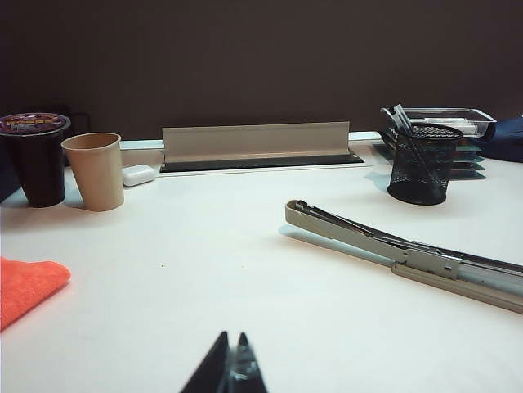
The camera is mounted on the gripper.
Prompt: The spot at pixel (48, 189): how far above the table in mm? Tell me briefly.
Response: Measured up from the table, the spot at pixel (48, 189) is at 25 millimeters.

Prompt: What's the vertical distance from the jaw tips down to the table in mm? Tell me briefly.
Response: To bring its tips level with the table, the hand must descend 171 millimeters.

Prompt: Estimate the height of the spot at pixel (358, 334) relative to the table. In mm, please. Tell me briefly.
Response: Relative to the table, the height of the spot at pixel (358, 334) is 0 millimeters.

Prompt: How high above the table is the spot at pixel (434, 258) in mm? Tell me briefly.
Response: The spot at pixel (434, 258) is 27 millimeters above the table.

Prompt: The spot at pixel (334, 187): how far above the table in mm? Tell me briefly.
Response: Relative to the table, the height of the spot at pixel (334, 187) is 0 millimeters.

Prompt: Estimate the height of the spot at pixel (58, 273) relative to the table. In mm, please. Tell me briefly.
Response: The spot at pixel (58, 273) is 20 millimeters above the table.

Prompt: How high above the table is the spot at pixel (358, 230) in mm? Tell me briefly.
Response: The spot at pixel (358, 230) is 31 millimeters above the table.

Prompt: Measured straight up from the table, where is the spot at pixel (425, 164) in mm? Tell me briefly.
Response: Relative to the table, the height of the spot at pixel (425, 164) is 59 millimeters.

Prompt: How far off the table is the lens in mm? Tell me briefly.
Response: The camera is 246 millimeters above the table.

